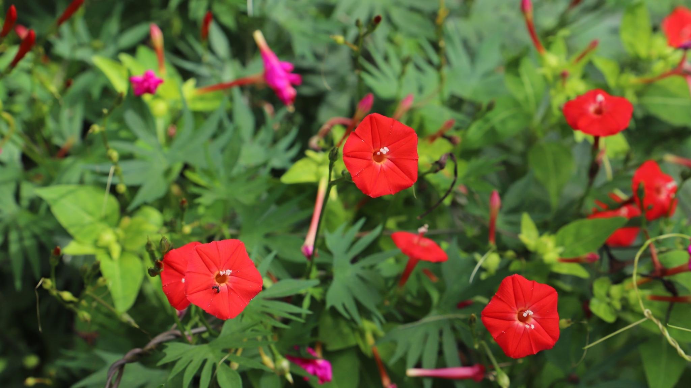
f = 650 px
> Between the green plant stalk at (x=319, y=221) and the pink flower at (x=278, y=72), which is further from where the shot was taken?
The pink flower.
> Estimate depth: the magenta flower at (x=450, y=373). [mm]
197 millimeters.
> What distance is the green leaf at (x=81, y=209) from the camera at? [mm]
211 millimeters.
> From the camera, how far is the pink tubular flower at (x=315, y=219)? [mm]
205 millimeters.
